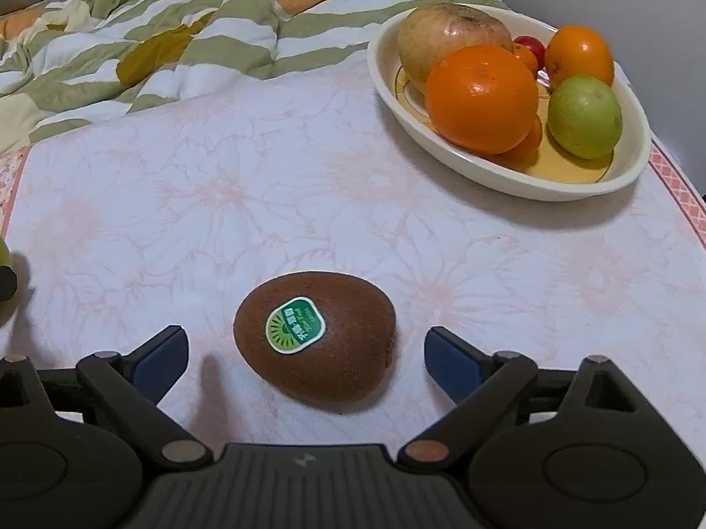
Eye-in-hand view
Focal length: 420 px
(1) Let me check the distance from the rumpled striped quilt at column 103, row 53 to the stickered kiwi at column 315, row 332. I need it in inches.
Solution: Roughly 28.8in.
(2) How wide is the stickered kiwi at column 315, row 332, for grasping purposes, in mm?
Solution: About 61mm, judging by the image.
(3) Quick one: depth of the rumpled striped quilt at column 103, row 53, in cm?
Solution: The depth is 64.8cm.
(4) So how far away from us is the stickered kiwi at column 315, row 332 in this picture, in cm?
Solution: The depth is 14.0cm.
